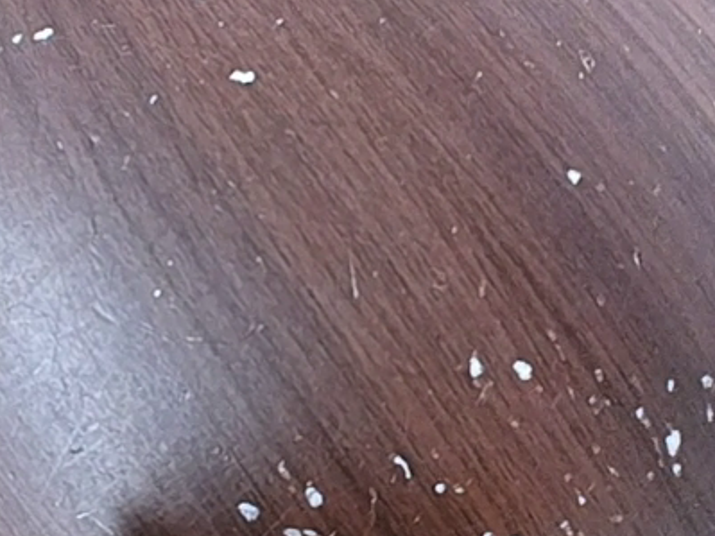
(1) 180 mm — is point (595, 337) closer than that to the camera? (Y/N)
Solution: Y
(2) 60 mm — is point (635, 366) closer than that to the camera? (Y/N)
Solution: N
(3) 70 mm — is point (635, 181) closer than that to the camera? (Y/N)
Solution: N
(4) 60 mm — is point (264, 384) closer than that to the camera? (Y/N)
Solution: N
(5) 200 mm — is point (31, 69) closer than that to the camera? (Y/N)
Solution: Y
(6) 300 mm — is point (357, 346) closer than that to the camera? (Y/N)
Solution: Y
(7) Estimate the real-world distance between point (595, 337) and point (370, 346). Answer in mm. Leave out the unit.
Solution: 47
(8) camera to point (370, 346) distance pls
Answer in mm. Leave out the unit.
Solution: 116
